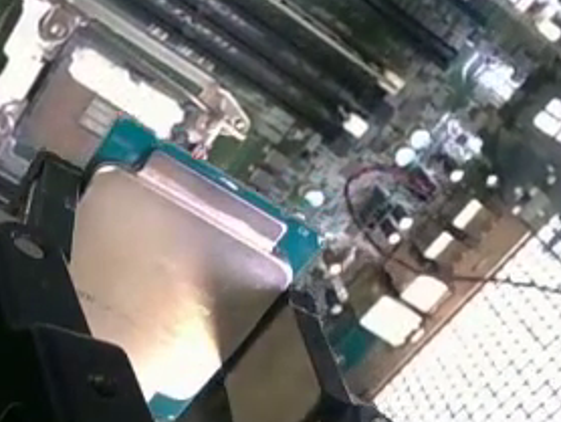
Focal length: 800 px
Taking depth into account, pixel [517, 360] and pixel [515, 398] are 0.6 inches apart.
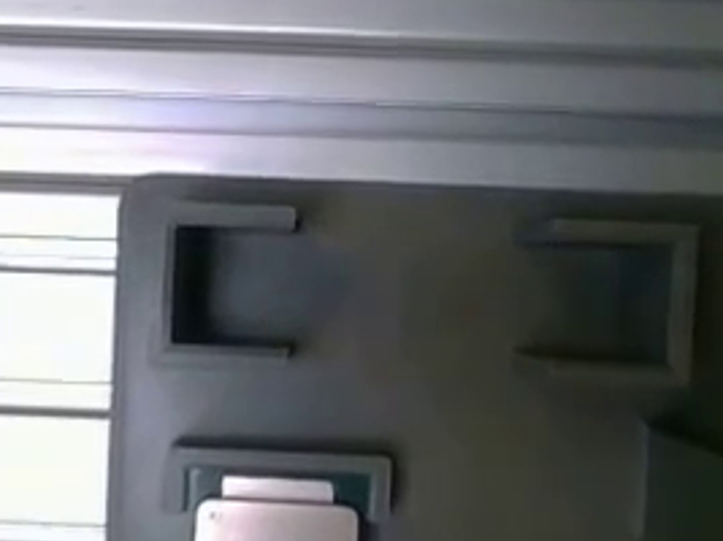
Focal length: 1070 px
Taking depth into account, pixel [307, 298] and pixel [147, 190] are 2.0 inches apart.
